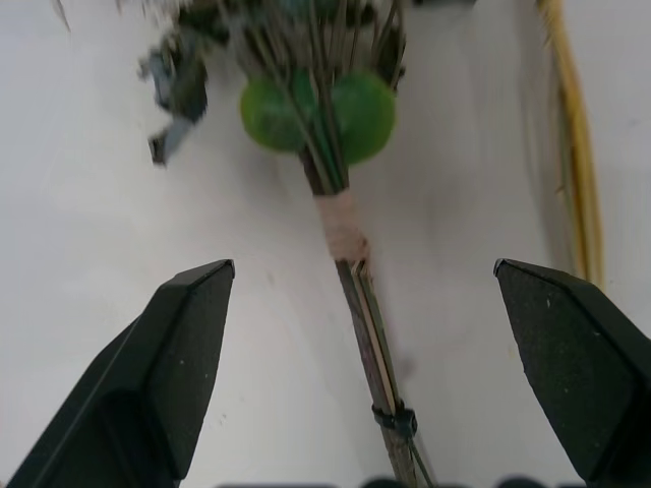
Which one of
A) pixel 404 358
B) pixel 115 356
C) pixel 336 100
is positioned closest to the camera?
pixel 115 356

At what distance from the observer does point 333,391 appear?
0.17 metres

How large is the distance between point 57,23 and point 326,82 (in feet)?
0.34

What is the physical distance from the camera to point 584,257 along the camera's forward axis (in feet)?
0.48

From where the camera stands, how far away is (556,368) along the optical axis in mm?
77

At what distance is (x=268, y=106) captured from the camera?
118 mm

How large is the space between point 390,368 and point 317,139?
0.276 ft

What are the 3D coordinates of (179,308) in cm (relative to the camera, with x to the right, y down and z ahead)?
(-2.6, 1.1, 7.2)

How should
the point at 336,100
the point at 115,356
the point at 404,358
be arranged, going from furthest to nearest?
the point at 404,358 → the point at 336,100 → the point at 115,356

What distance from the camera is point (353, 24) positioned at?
0.397 ft

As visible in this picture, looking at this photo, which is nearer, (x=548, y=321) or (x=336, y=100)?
(x=548, y=321)

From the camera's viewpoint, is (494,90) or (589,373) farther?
(494,90)

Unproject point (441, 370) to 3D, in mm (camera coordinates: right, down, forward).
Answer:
(47, 51, 163)

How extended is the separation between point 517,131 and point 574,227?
4.1 cm

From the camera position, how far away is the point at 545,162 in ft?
0.48

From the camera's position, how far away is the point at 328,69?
0.378ft

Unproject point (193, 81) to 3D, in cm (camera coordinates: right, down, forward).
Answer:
(-4.4, -5.4, 13.0)

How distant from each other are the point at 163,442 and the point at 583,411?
72 mm

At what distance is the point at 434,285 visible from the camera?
157mm

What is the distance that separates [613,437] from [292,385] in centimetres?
12.1

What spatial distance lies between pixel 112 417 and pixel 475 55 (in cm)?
15.2

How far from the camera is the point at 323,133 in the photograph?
0.390 ft

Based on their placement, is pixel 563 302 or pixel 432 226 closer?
pixel 563 302
